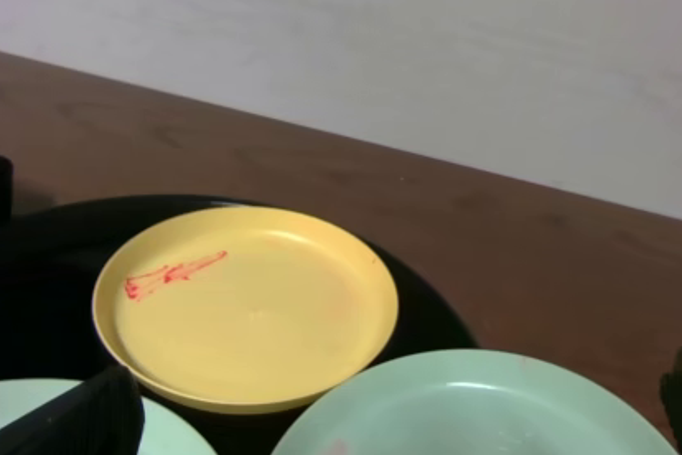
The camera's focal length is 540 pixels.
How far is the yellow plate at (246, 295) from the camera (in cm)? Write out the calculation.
Real size: about 18.1 cm
Edge pixels: (94, 309), (396, 309)
Size in pixels = 396 - 94 = 302 px
Depth = focal length * real size / size in pixels = 540 * 18.1 / 302 = 32.4 cm
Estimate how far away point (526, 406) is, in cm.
28.8
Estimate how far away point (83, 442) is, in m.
0.078
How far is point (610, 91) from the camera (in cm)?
54.9
